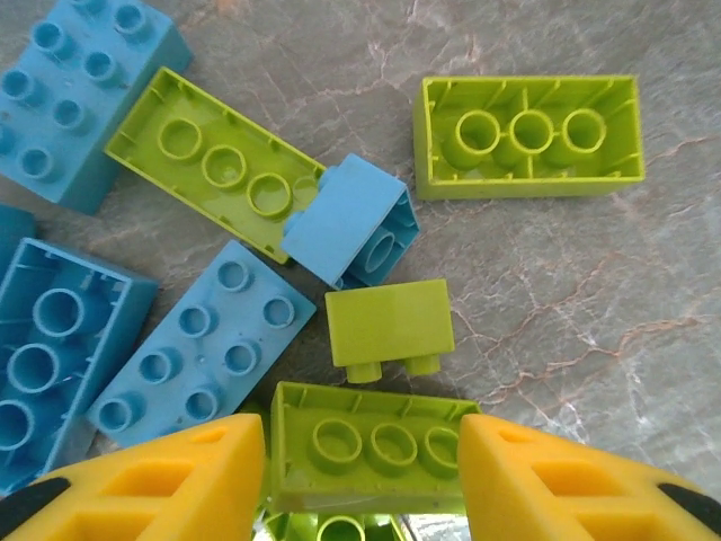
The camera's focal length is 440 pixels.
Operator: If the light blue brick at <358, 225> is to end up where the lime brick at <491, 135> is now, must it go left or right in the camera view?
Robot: right
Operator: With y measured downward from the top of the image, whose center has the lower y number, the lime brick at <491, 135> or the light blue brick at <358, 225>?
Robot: the lime brick
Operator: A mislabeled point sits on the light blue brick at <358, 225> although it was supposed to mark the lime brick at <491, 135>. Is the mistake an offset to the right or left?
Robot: left
